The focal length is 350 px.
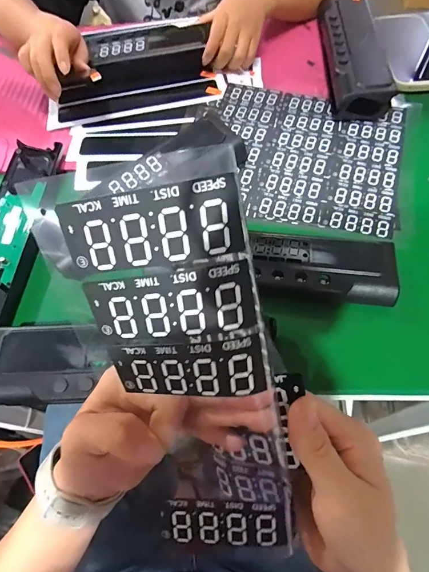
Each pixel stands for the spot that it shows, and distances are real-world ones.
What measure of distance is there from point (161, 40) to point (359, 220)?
1.223 feet

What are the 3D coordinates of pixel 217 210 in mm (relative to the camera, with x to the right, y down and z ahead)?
(1, -30, 140)

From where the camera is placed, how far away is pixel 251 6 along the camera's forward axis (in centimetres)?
48.0

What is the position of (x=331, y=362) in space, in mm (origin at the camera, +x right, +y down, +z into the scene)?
(107, 71, 316)

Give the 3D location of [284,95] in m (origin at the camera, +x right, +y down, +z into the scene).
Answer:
(0.095, -0.257, 0.482)

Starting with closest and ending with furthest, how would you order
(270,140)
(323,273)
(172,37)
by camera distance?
(323,273) → (270,140) → (172,37)

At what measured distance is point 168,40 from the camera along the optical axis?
0.503m

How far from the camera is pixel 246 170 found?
42.6cm

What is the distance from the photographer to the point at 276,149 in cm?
43.7

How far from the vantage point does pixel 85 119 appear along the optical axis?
1.598 feet

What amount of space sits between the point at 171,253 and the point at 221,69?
18.22 inches

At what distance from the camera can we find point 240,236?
0.145 m

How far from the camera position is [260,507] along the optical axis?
18.9 cm

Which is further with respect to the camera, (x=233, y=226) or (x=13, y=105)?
(x=13, y=105)

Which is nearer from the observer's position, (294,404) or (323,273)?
(294,404)

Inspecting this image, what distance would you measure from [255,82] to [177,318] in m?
0.464

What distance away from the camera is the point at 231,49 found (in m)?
0.485

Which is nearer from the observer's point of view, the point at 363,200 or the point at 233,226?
the point at 233,226

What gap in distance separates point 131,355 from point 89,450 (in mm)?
58

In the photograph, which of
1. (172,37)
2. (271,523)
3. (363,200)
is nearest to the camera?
(271,523)

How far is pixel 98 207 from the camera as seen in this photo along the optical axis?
0.143 meters

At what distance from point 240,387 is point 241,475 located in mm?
95
